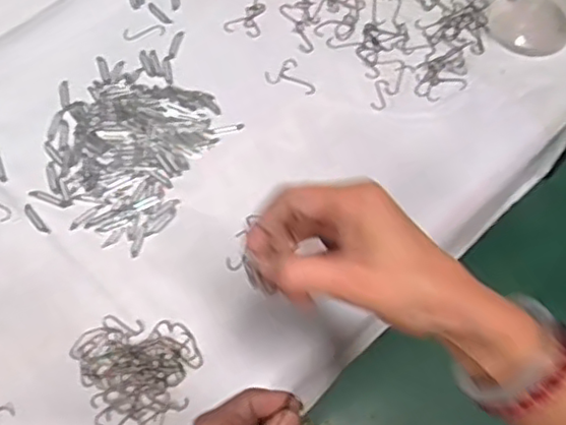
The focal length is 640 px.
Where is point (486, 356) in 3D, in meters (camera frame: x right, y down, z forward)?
(0.106, 0.076, 0.332)

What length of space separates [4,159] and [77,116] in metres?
0.07

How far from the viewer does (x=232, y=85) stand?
1.946ft

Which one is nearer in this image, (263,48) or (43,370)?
(43,370)

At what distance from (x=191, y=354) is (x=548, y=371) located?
25.9 cm

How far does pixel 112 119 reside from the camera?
56.8cm

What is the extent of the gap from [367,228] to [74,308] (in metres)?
0.28

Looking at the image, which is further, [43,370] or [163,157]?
[163,157]

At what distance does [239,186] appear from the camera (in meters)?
0.55

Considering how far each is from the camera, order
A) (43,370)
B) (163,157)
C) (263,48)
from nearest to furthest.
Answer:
1. (43,370)
2. (163,157)
3. (263,48)

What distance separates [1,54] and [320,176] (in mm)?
318

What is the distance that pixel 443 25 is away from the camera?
637 millimetres

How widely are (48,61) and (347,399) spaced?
87.9 cm

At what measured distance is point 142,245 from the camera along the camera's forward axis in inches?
20.48

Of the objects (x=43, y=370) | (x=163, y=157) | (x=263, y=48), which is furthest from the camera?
(x=263, y=48)

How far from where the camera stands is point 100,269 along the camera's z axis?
1.671 ft

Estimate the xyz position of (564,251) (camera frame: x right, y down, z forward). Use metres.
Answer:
(0.671, 0.096, 1.534)

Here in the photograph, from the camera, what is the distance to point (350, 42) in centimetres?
62.3

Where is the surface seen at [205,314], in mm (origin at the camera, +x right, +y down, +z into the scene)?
(-61, 80, 495)

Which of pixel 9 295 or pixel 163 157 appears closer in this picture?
pixel 9 295

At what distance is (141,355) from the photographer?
1.573 feet

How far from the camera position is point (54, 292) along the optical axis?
50.0 centimetres

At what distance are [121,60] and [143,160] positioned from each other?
4.35 inches
